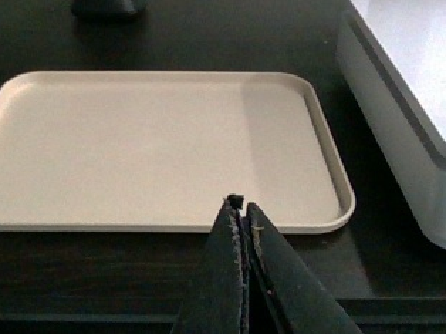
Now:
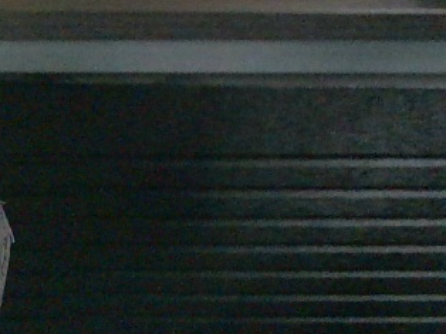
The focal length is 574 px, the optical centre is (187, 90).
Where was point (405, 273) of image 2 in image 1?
out of view
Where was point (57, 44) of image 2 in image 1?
[90, 315]
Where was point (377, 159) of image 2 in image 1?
out of view
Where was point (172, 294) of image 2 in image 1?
out of view
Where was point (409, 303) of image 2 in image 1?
out of view
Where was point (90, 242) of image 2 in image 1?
out of view
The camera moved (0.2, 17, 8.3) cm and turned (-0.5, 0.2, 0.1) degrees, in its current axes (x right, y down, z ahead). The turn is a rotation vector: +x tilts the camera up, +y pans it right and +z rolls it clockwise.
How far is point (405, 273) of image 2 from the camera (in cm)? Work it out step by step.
In image 1: out of view, so can't triangulate
Depth ≈ 36.5 cm
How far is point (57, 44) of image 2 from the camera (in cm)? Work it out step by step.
In image 1: (90, 315)
Lens distortion: small
Without the rotation = (90, 315) rotated by (0.5, -0.2, -0.1) degrees = (89, 310)
Parallax in y = 310 − 44 = 266 px
Pixels from centre = 310 − 90 = 220 px
Depth = (focal length × move down − pixels from centre × move ahead) / parallax = (574 × 17 − 220 × 8.3) / 266 = (9758 − 1826) / 266 = 7932 / 266 = 29.8 cm
